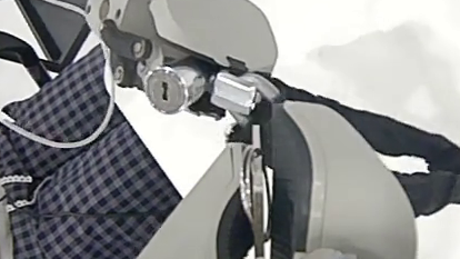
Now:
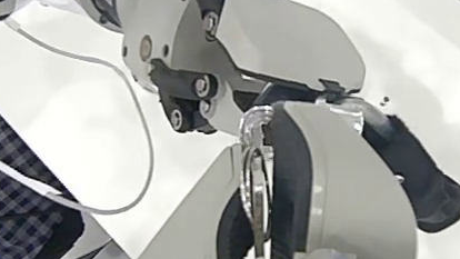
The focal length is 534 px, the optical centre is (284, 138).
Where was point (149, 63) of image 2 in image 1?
moved
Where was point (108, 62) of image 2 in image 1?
hidden
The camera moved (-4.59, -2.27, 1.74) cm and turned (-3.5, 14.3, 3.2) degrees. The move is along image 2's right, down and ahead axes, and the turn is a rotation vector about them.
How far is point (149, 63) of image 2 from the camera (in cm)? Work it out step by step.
Same point in image 1: it moved, so can't triangulate
Depth by eye: about 23.7 cm
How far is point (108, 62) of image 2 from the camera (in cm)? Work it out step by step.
Same point in image 1: hidden, so can't triangulate
Depth by eye: about 58.2 cm
